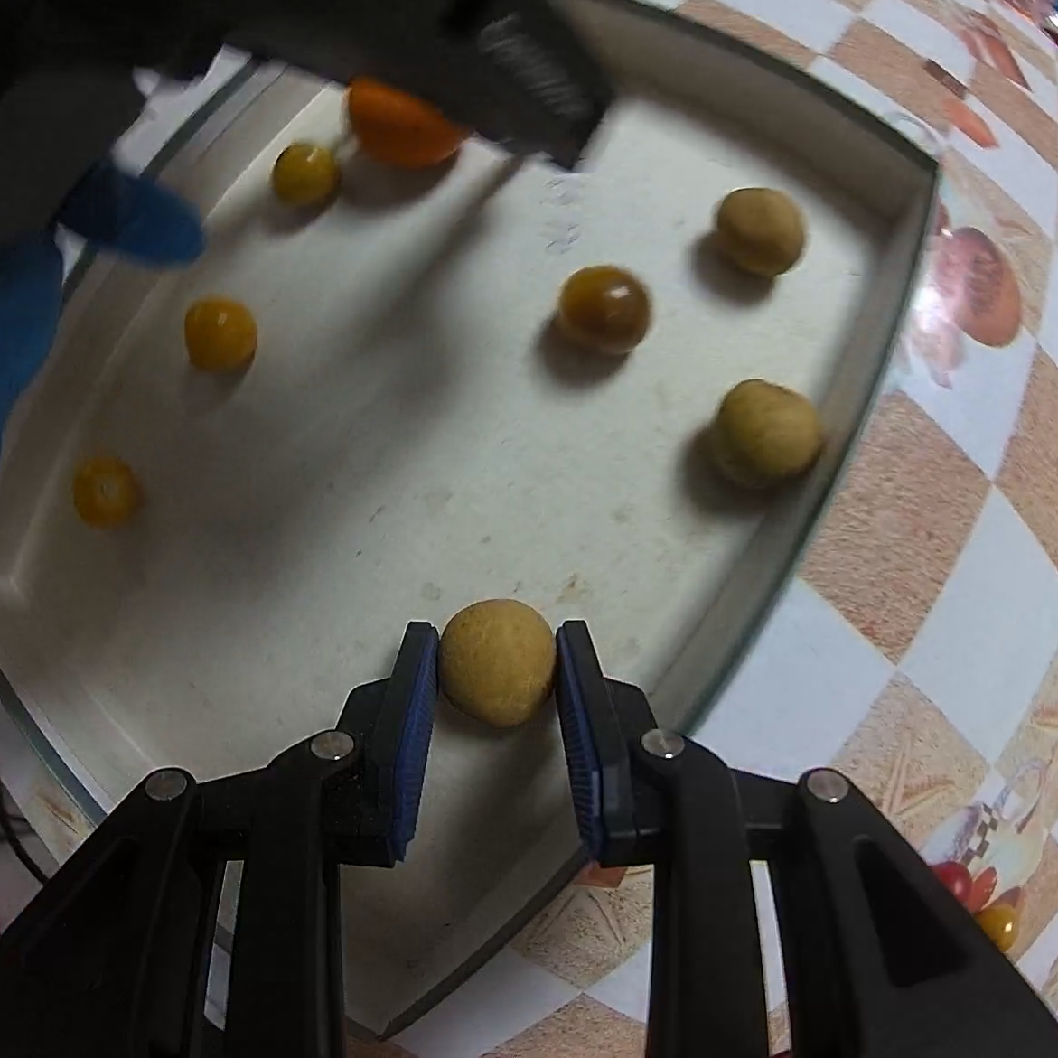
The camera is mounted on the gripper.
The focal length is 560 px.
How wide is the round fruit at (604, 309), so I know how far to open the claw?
2.2 centimetres.
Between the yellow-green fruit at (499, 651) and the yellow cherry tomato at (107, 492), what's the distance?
11.8 centimetres.
